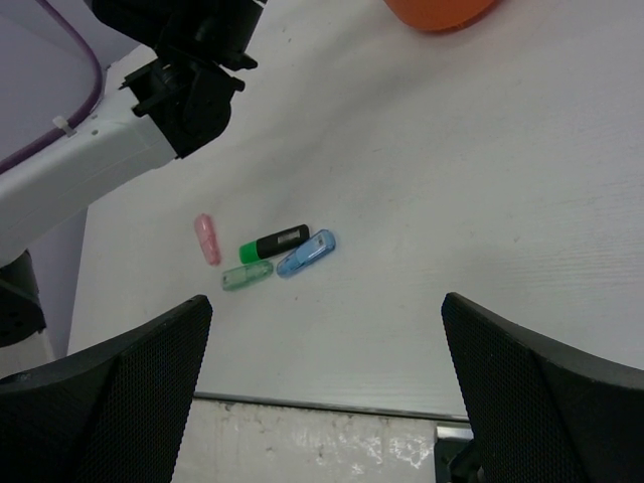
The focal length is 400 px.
The spot at pixel (551,367) closer than 4 centimetres to the lens?
no
What's the camera's distance to the spot at pixel (373,144) (centimetres)? Leave out the unit.
44.9
nearer the camera? the spot at pixel (129,248) or the spot at pixel (140,28)
spot at pixel (140,28)
What's the camera depth reading for the spot at pixel (366,345) (centimetres)? Leave out the unit.
40.4
Identify whichever of the spot at pixel (113,434) and the spot at pixel (442,35) lies farther from the camera.
spot at pixel (442,35)
Estimate how far the spot at pixel (373,144) lies from the spot at pixel (113,434) in the physical scene. (Unit: centimetres) Leave out the unit.
40.8
